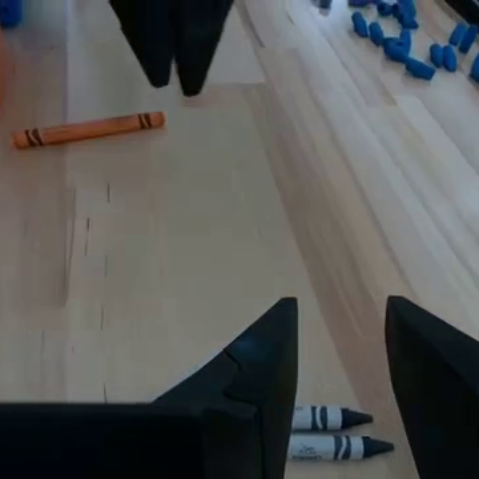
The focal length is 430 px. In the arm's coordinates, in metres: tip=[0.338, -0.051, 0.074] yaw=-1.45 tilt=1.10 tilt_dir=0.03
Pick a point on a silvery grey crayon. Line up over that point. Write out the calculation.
Silvery grey crayon: at (312, 447)
Where the gripper would land: (290, 425)
Error right in the image ≈ 0.008 m
Error up in the image ≈ -0.009 m
Image right, in the arm's axes = (cos(yaw), sin(yaw)) = (cos(-1.45), sin(-1.45)) = (0.121, -0.993)
Image up, in the arm's axes = (-sin(yaw), cos(yaw)) = (0.993, 0.121)
Move = error right × image right + error up × image up = 0.008 × (0.121, -0.993) + (-0.009) × (0.993, 0.121) = (-0.008, -0.009) m
Goal = tip + move = (0.338, -0.051) + (-0.008, -0.009) = (0.330, -0.060) m
Length of the move = √((-0.008)² + (-0.009)²) = 0.012 m
Already lined up (within 0.02 m)? 0.012 < 0.02, so yes
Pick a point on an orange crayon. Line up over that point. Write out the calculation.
Orange crayon: at (39, 137)
Where the gripper would land: (290, 425)
Error right in the image ≈ -0.145 m
Error up in the image ≈ 0.140 m
Image right, in the arm's axes = (cos(yaw), sin(yaw)) = (cos(-1.45), sin(-1.45)) = (0.121, -0.993)
Image up, in the arm's axes = (-sin(yaw), cos(yaw)) = (0.993, 0.121)
Move = error right × image right + error up × image up = -0.145 × (0.121, -0.993) + 0.140 × (0.993, 0.121) = (0.121, 0.161) m
Goal = tip + move = (0.338, -0.051) + (0.121, 0.161) = (0.459, 0.110) m
Length of the move = √(0.121² + 0.161²) = 0.201 m
Already lined up (within 0.02 m)? 0.201 ≥ 0.02, so no
